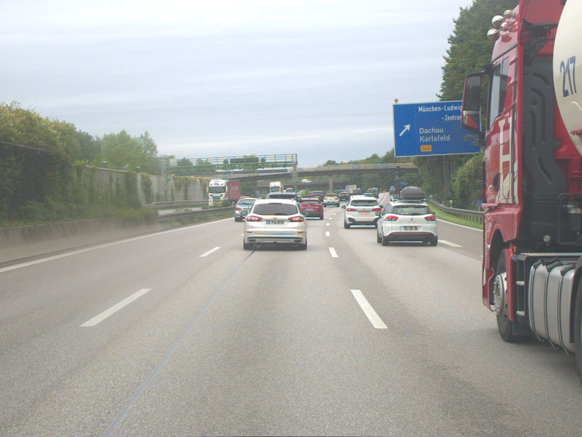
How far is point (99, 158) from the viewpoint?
146 feet

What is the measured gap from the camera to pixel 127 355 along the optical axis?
11.8 meters

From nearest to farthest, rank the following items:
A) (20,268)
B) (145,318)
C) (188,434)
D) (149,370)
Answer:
(188,434) → (149,370) → (145,318) → (20,268)

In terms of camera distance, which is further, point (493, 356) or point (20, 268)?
point (20, 268)

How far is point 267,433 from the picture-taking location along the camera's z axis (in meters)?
8.11

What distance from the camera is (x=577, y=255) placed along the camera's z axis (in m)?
11.5

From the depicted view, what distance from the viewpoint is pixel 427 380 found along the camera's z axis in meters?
10.5

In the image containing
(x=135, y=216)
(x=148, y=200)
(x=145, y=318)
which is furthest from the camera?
(x=148, y=200)

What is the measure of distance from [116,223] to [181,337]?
29837 millimetres

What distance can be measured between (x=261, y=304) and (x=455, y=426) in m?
9.27

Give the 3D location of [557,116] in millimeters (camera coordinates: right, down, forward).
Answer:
(2408, -917, 11279)

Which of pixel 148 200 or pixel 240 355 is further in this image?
pixel 148 200

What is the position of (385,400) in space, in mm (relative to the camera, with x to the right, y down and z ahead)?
(715, 1361, 9430)

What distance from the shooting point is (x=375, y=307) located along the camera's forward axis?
56.3 ft

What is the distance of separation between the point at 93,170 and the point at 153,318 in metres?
29.1

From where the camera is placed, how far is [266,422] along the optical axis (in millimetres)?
8426

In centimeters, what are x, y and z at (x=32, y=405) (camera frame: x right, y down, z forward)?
(-190, 137, 916)

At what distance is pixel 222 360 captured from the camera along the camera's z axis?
11634mm

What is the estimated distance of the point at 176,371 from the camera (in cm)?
1090

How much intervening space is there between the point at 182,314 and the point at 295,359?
4.61 m

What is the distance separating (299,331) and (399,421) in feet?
18.4

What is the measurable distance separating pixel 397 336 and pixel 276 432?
19.1 ft

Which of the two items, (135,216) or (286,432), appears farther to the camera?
(135,216)
